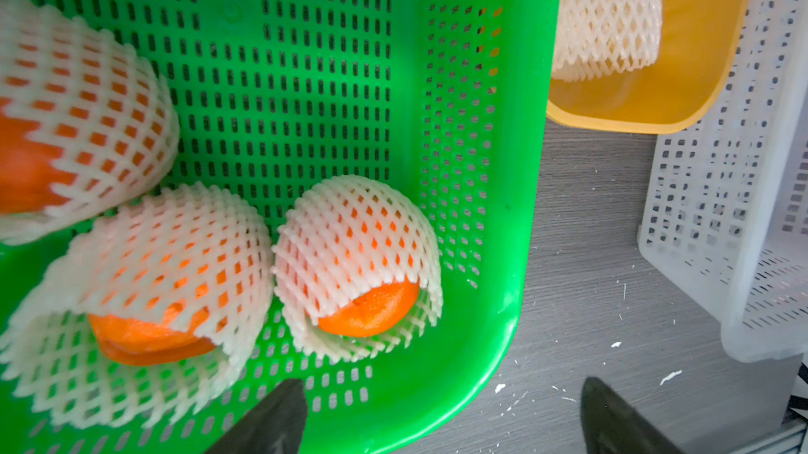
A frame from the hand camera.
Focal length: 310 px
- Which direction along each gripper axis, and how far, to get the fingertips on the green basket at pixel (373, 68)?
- left: 0.037 m; up: 0.082 m; forward: 0.145 m
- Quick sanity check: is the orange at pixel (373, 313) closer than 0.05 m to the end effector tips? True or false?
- false
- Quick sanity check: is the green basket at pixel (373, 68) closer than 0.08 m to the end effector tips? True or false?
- false
